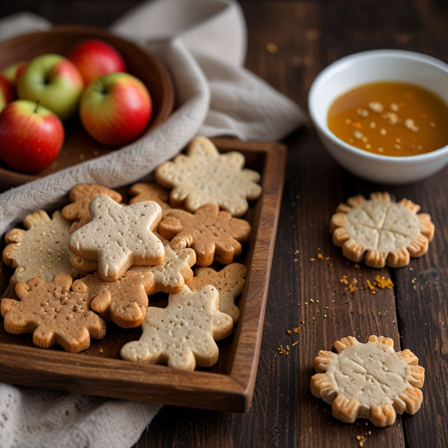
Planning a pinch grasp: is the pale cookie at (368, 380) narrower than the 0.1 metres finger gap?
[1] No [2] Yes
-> [2]
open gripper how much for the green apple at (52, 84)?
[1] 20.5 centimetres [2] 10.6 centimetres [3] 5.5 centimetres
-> [3]
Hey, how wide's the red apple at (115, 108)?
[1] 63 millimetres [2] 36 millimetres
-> [1]
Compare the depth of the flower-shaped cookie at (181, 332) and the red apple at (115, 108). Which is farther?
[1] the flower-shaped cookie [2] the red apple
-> [2]
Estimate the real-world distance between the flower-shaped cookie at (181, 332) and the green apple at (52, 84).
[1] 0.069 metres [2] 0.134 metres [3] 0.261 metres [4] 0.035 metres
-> [3]
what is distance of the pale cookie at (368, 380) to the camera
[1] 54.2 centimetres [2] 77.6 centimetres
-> [1]
